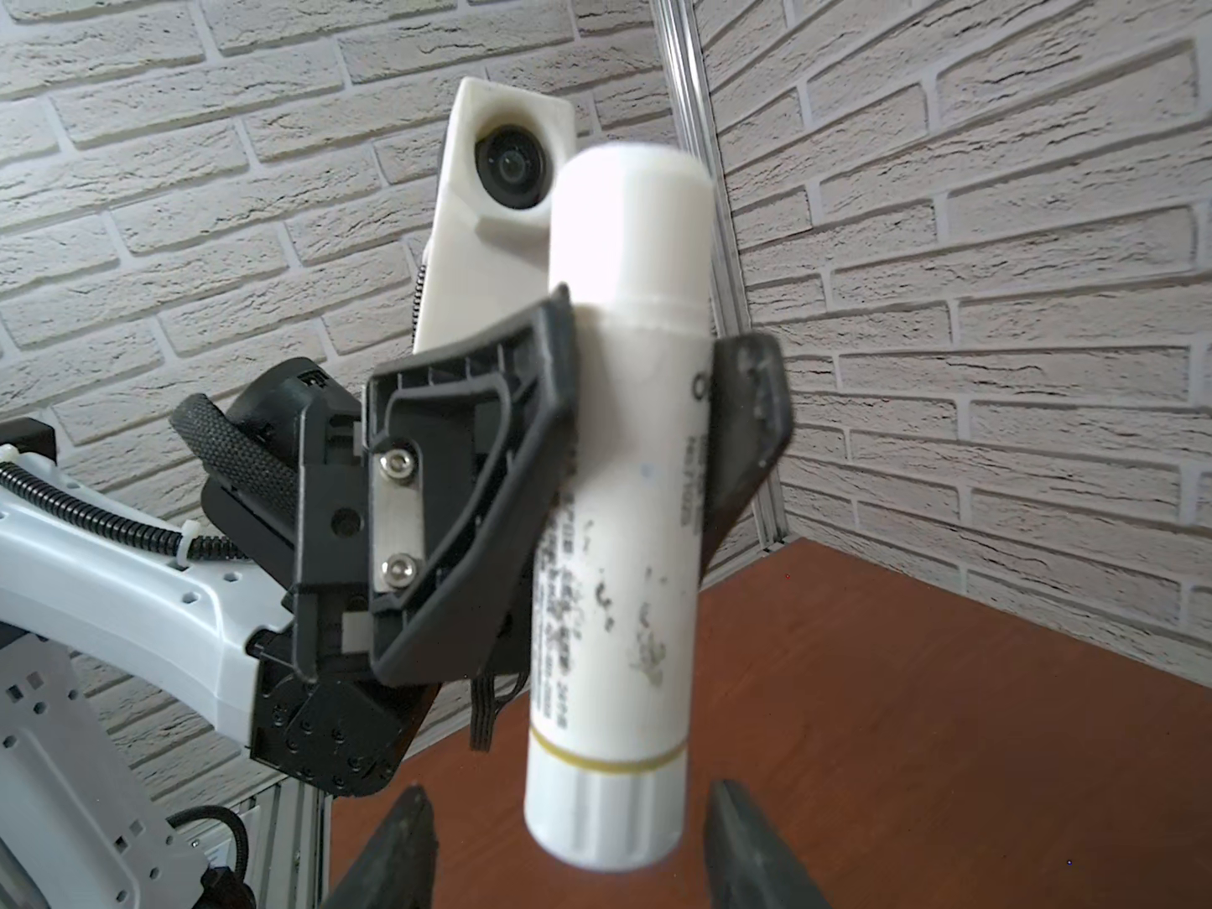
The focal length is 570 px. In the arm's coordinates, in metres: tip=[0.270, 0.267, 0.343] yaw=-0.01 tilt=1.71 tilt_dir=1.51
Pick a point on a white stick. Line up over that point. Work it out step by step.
White stick: pixel (607, 652)
Going straight down, the gripper lands at: (561, 813)
Error right in the image ~ 0.016 m
Error up in the image ~ -0.008 m (measured parallel to the ground, though from here the point appears above the landing spot)
Image right, in the arm's axes = (cos(yaw), sin(yaw)) = (cos(-0.01), sin(-0.01)) = (1.000, -0.010)
Image up, in the arm's axes = (-sin(yaw), cos(yaw)) = (0.010, 1.000)
Move = error right * image right + error up * image up = 0.016 * (1.000, -0.010) + (-0.008) * (0.010, 1.000) = (0.016, -0.008) m
Goal = tip + move = (0.270, 0.267) + (0.016, -0.008) = (0.286, 0.259) m
Length of the move = sqrt(0.016**2 + (-0.008)**2) = 0.018 m
Lined up before the move (within 0.02 m)? 0.018 < 0.02, so yes
